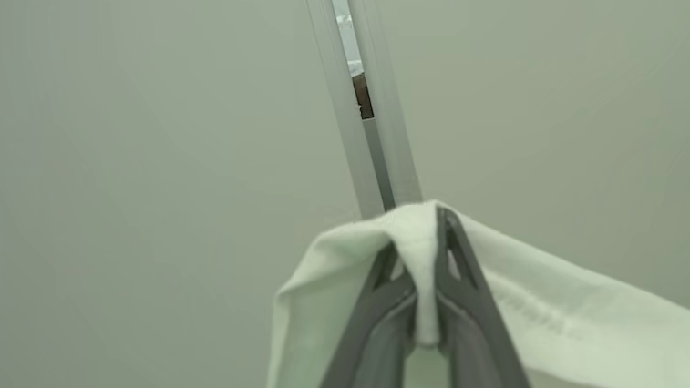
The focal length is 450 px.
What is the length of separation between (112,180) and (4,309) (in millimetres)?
179

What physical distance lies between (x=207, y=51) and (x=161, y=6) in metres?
0.071

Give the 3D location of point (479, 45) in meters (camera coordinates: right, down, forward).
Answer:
(0.187, -0.207, 0.590)

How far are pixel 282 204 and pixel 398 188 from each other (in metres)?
0.150

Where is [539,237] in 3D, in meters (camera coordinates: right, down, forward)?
(0.283, 0.063, 0.608)

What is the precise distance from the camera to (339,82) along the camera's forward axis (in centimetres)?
57.3

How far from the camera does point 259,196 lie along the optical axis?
22.16 inches

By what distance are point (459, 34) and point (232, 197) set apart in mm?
367

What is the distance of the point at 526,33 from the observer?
0.598m

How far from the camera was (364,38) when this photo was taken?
57.1cm

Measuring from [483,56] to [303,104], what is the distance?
0.256 metres

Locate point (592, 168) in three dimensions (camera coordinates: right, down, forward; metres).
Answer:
(0.374, -0.040, 0.618)

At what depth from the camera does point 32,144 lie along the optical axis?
1.737 feet

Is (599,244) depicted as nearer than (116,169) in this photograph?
No

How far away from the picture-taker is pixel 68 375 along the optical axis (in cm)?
53.5

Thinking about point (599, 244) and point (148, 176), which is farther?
point (599, 244)

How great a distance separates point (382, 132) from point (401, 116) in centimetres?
3.4

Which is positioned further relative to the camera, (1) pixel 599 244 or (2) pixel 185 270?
(1) pixel 599 244

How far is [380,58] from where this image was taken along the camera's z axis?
57.3 centimetres

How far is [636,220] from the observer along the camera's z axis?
2.067 feet

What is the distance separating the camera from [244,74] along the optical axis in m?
0.561
